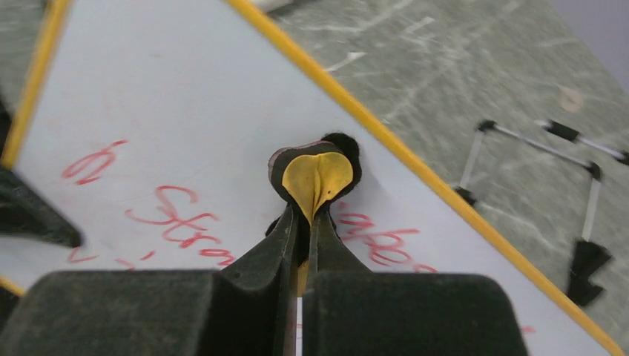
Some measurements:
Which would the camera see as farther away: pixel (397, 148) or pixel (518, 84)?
Pixel (518, 84).
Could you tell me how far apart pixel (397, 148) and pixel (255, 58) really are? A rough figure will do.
~0.07 metres.
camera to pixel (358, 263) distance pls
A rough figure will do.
~0.08 metres.
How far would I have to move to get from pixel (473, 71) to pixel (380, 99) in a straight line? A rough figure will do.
~0.13 metres.
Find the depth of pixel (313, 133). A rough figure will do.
~0.14 metres.
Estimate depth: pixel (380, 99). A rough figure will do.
~0.40 metres.
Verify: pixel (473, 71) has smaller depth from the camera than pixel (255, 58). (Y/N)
N.
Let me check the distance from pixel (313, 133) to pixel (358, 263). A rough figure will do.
~0.07 metres.
